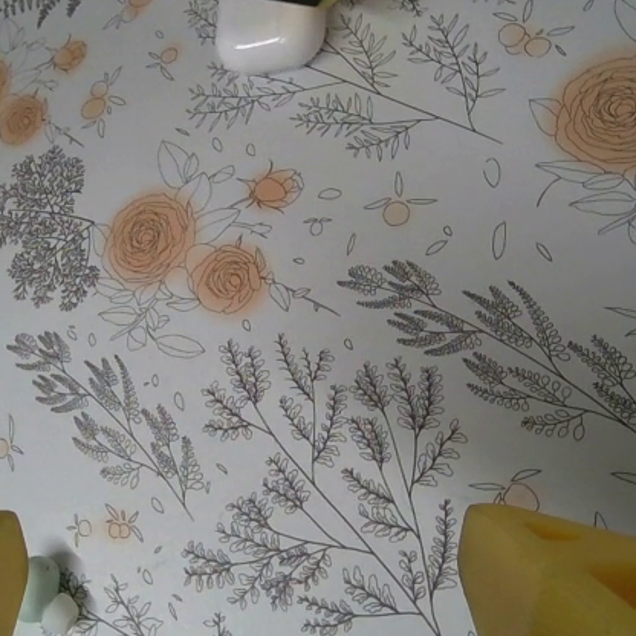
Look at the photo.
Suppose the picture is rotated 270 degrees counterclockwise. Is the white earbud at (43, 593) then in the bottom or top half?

top

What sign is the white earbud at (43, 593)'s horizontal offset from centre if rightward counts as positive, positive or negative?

negative

